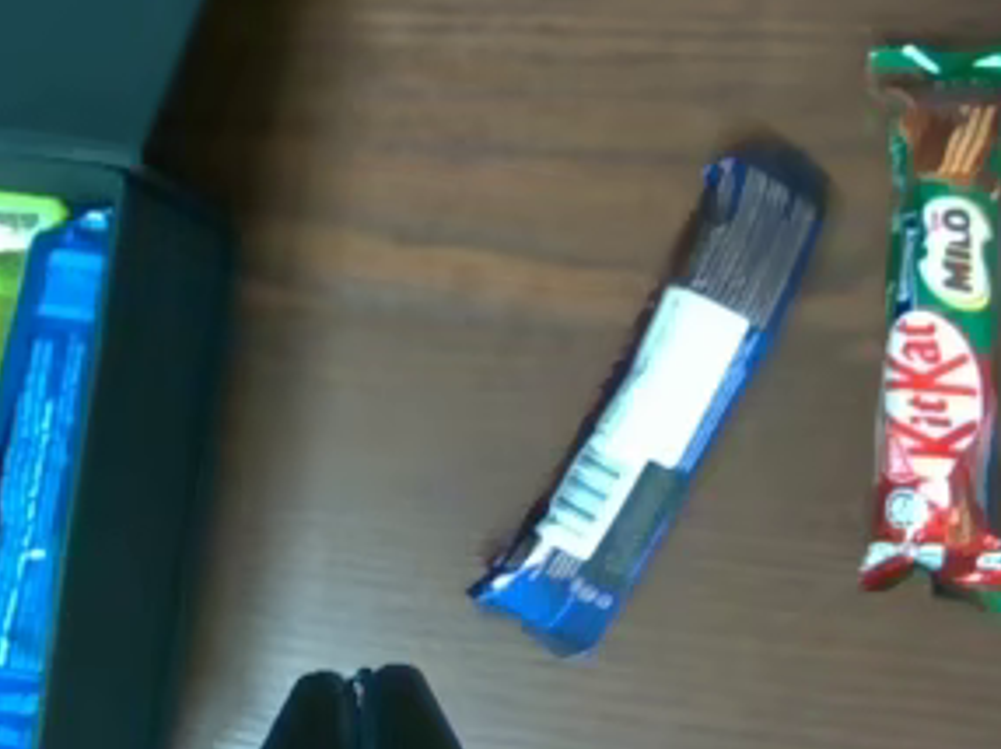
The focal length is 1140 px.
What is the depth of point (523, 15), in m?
0.324
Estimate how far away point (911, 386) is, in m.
0.274
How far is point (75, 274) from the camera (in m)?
0.292
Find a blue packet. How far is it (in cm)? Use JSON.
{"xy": [558, 579], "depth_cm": 28.9}
